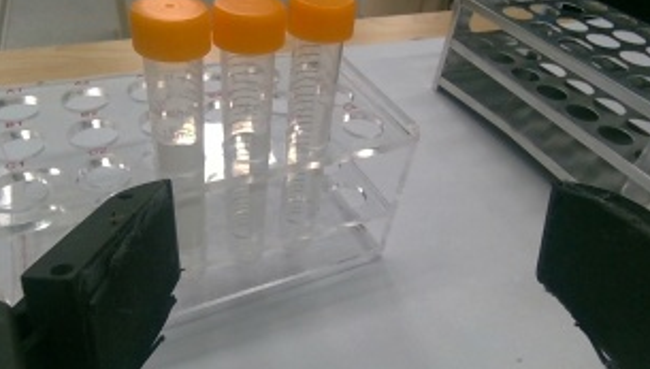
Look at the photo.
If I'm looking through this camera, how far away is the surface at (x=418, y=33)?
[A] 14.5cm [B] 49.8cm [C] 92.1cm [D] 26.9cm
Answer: B
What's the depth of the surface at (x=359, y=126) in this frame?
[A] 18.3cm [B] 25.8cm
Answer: A
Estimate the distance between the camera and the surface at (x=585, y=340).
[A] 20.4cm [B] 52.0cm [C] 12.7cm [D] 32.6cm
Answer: A
